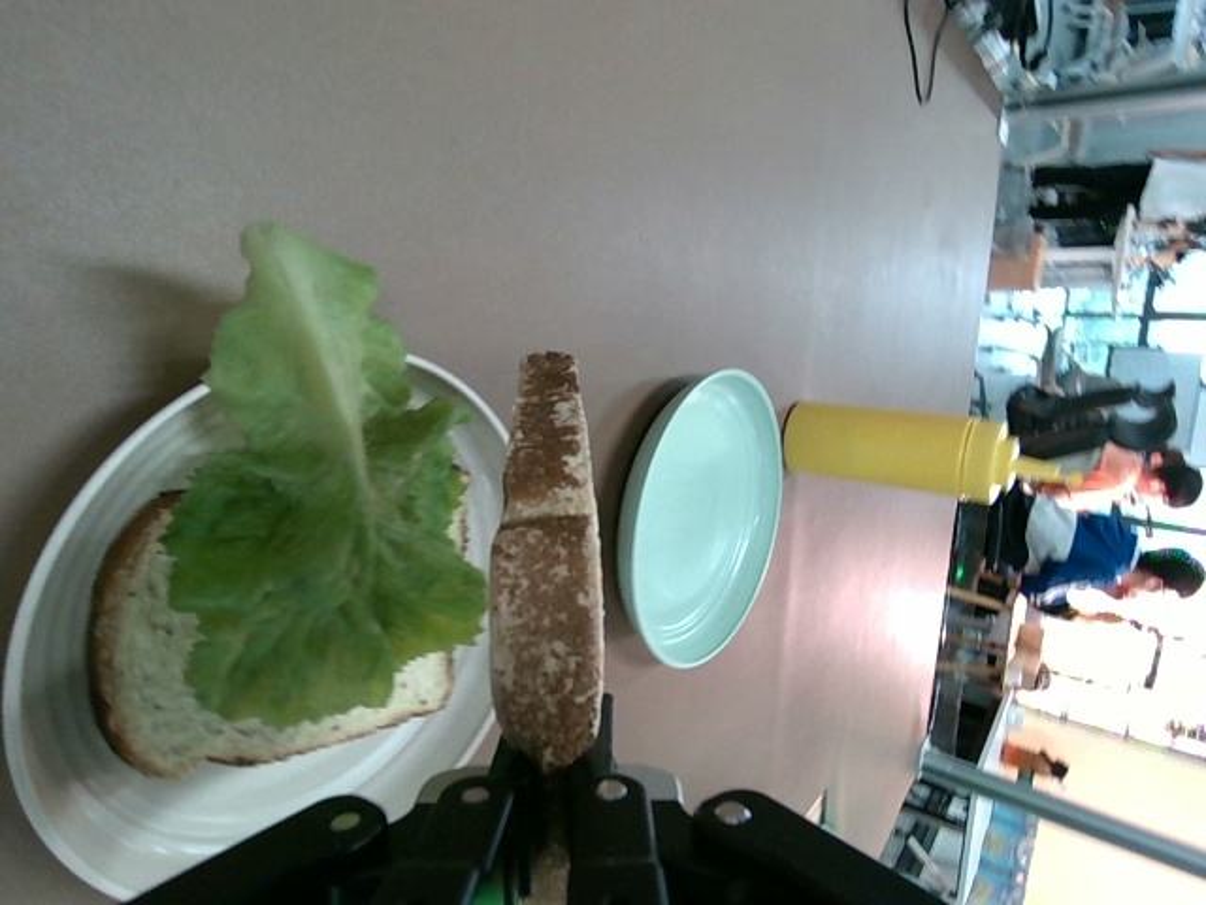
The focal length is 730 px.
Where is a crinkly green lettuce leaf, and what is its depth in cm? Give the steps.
Position in the image: (321, 574)
Endpoints: (294, 233), (338, 712)
Size in pixels = √((338 − 294)² + (712 − 233)²) = 481 px
Actual size ≈ 12.7 cm
Distance = focal length × actual size / size in pixels = 730 × 12.7 / 481 = 19.3 cm
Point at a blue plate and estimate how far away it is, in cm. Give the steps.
Position in the image: (705, 481)
Endpoints: (663, 660), (735, 371)
Size in pixels = √((735 − 663)² + (660 − 371)²) = 298 px
Actual size ≈ 19.9 cm
Distance = focal length × actual size / size in pixels = 730 × 19.9 / 298 = 48.7 cm
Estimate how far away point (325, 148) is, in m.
0.261
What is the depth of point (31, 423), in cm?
20.2
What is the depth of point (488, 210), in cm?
32.9
